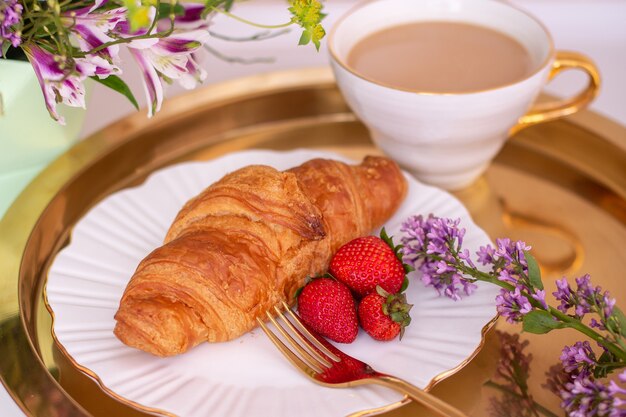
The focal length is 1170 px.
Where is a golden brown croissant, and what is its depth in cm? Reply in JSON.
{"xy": [251, 249], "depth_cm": 48.3}
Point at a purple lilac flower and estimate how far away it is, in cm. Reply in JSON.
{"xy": [438, 248], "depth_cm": 49.3}
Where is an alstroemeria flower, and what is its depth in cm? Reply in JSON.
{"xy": [170, 55], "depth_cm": 49.9}
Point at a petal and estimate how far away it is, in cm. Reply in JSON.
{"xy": [42, 79], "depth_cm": 48.2}
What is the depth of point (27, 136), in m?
0.555
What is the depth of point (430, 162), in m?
0.578
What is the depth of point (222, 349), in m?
0.478
